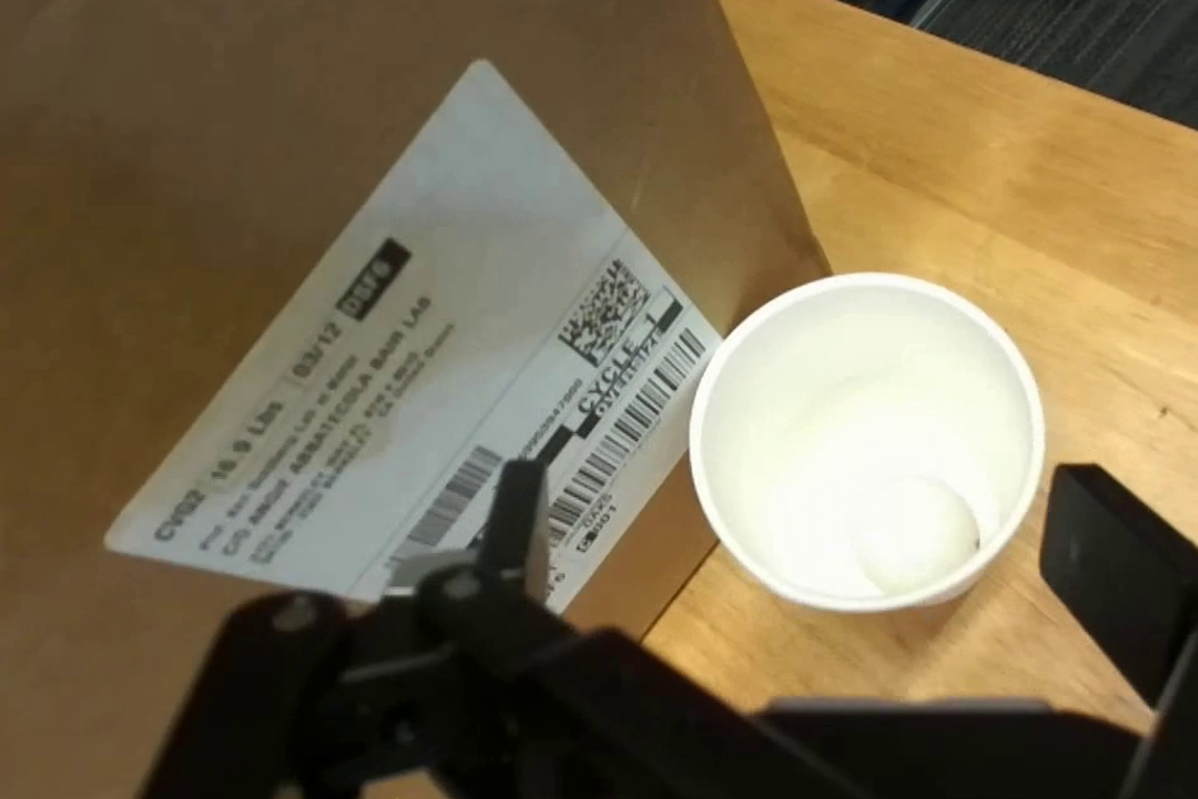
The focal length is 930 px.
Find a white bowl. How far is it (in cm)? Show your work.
Location: (918, 535)
Edge pixels: (690, 442), (1044, 442)
Span in the image = 1044 − 690 = 354 px
True span ≈ 8.7 cm
Depth = focal length × true span ÷ span in the image = 930 × 8.7 ÷ 354 = 22.9 cm
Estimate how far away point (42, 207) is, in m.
0.118
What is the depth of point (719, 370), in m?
0.258
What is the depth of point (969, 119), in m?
0.376
